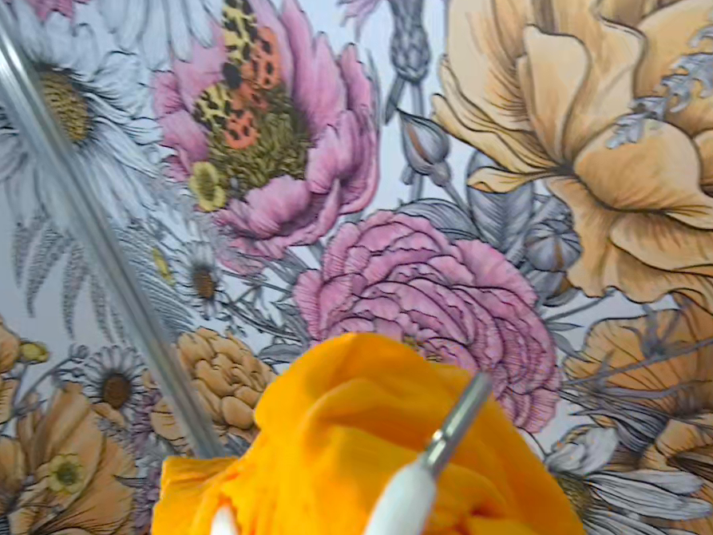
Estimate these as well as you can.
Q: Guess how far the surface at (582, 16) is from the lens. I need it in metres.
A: Estimated at 0.441 metres.
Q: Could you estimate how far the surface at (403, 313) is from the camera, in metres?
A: That's 0.640 metres.
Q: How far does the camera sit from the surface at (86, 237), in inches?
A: Roughly 32.9 inches.
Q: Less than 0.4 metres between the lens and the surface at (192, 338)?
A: No
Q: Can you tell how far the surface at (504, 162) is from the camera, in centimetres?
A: The depth is 51.2 centimetres.
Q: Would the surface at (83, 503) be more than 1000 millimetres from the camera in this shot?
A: No
